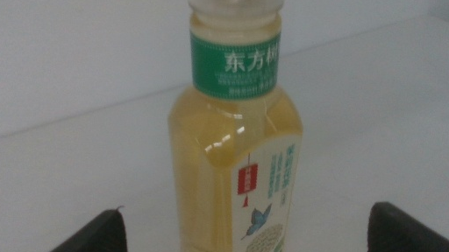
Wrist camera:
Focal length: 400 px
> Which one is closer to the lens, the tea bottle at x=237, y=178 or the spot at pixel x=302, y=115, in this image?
the tea bottle at x=237, y=178
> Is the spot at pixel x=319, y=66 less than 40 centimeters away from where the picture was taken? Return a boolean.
false
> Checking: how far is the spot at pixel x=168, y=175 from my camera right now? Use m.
0.341 meters
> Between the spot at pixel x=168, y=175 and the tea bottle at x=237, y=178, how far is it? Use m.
0.163 meters
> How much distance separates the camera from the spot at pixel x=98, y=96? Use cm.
42.7 centimeters
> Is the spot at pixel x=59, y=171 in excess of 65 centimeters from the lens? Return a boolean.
false
